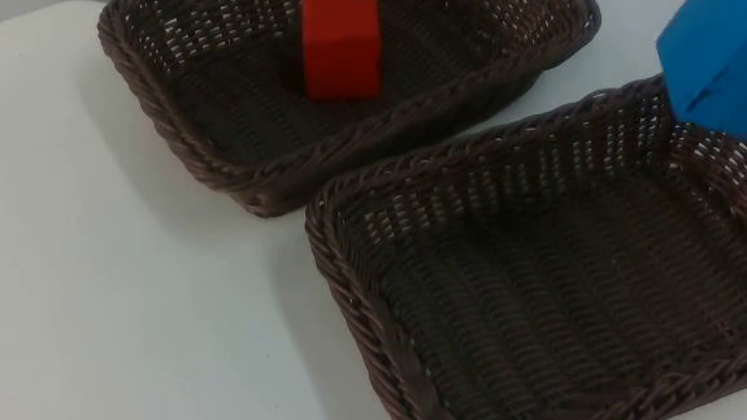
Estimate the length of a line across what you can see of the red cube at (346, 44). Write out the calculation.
True span ≈ 4.9 cm
Endpoints: (303, 44), (379, 44)
Span in the image = 379 - 303 = 76 px
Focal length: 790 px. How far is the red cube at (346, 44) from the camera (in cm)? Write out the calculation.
Distance = focal length · true span / span in the image = 790 · 4.9 / 76 = 50.9 cm
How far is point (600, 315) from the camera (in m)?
0.461
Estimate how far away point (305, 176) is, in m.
0.451
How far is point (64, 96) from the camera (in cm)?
57.5
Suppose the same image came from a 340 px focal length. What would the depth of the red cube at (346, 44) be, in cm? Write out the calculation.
Distance = focal length · true span / span in the image = 340 · 4.9 / 76 = 21.9 cm
